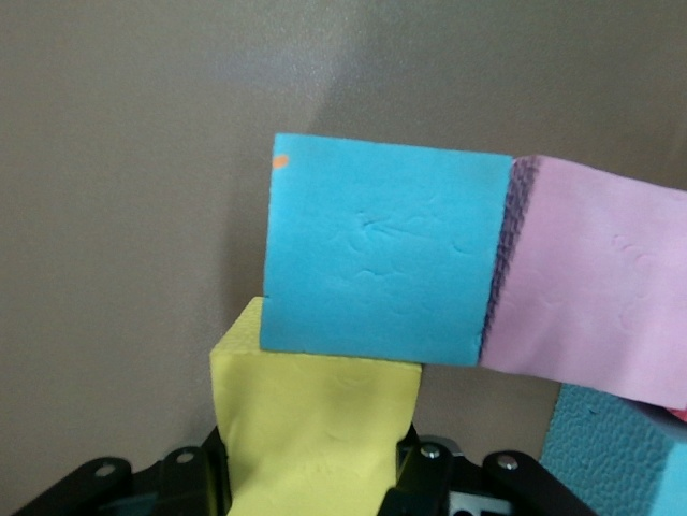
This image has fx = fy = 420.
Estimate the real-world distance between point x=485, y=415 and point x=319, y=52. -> About 17 centimeters
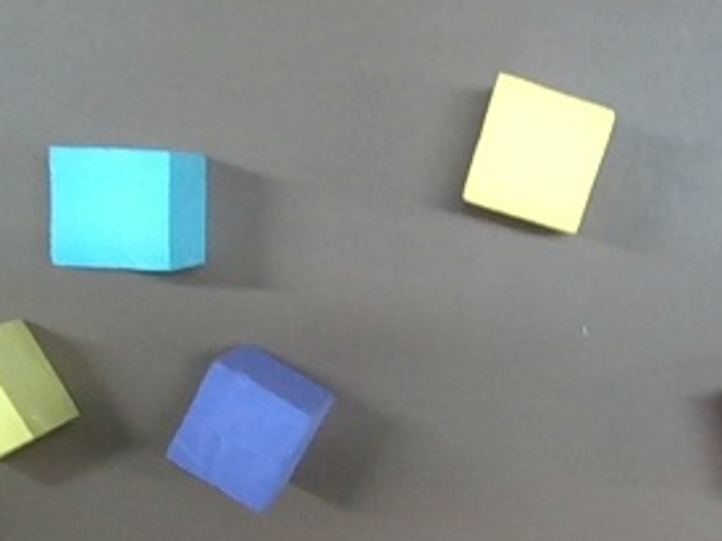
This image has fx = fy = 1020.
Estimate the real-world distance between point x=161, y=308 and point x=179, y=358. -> About 3 centimeters
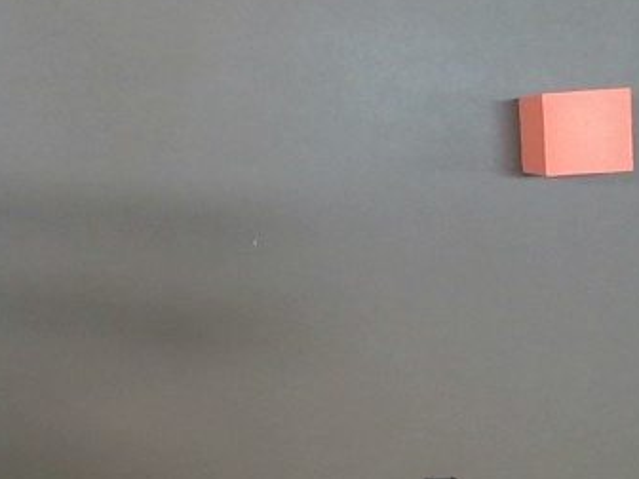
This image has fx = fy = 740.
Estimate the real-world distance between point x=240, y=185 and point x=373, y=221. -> About 11 centimeters
